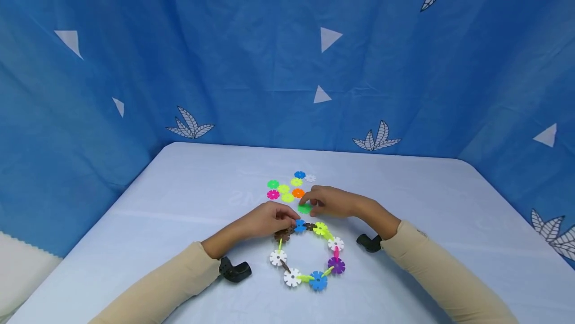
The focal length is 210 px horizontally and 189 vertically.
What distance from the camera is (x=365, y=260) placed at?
1.344 ft

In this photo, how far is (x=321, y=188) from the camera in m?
0.47

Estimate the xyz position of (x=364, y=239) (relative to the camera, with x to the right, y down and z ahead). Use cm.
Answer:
(15.7, 17.7, 42.8)

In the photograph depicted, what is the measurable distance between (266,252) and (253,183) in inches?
8.00

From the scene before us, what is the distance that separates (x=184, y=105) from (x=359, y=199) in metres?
0.55

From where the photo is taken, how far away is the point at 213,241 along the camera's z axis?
357 millimetres

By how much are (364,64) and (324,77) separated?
100 mm

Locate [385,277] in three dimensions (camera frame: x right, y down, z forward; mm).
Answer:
(184, 242, 390)

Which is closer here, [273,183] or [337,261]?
[337,261]

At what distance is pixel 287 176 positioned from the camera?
0.59 metres

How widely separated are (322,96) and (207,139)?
1.305 feet

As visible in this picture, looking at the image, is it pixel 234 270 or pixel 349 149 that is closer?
pixel 234 270

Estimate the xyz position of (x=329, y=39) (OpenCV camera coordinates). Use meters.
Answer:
(0.096, -0.313, 0.476)

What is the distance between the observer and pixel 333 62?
20.01 inches

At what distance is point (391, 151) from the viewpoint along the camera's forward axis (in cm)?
69.1

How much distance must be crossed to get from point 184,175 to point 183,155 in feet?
0.33

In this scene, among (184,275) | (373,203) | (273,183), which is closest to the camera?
(184,275)

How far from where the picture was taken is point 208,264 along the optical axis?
1.099ft

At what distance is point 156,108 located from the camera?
1.968 feet

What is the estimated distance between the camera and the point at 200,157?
0.63 meters

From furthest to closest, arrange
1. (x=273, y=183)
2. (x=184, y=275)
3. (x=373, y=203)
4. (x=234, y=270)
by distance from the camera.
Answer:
1. (x=273, y=183)
2. (x=373, y=203)
3. (x=234, y=270)
4. (x=184, y=275)

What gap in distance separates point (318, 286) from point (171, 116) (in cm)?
62.6

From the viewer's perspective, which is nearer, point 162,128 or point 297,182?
point 297,182
